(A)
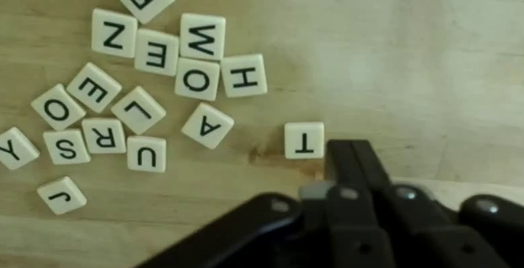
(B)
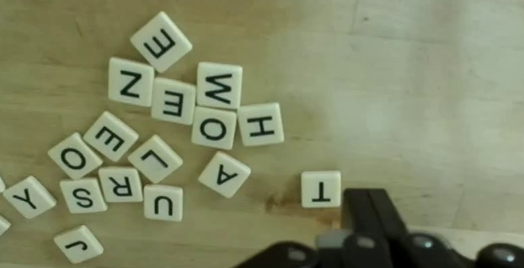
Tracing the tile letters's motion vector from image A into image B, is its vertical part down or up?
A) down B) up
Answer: A) down
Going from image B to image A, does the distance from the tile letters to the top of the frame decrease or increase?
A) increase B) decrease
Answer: B) decrease
